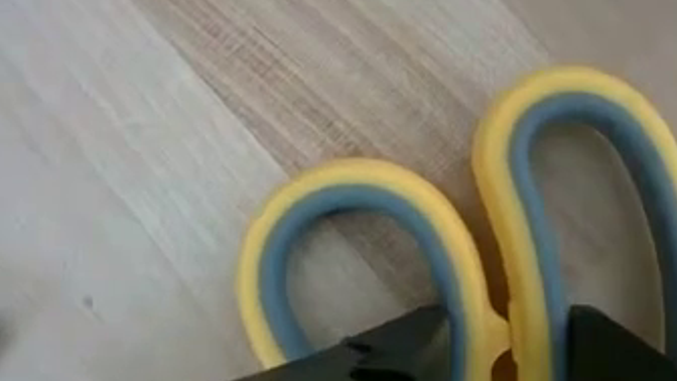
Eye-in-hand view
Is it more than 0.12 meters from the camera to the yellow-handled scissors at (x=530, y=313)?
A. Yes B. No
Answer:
B
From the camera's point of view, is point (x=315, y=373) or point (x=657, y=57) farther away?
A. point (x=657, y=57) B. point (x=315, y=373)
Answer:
A
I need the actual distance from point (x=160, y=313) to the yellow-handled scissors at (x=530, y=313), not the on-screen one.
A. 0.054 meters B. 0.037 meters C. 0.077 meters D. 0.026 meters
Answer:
A
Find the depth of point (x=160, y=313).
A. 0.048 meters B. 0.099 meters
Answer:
B
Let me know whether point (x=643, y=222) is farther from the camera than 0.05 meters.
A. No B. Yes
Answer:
B
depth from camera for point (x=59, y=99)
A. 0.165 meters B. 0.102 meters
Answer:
B
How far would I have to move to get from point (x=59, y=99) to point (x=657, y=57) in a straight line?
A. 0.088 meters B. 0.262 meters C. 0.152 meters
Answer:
A
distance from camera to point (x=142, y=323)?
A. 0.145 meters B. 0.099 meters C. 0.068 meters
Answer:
B
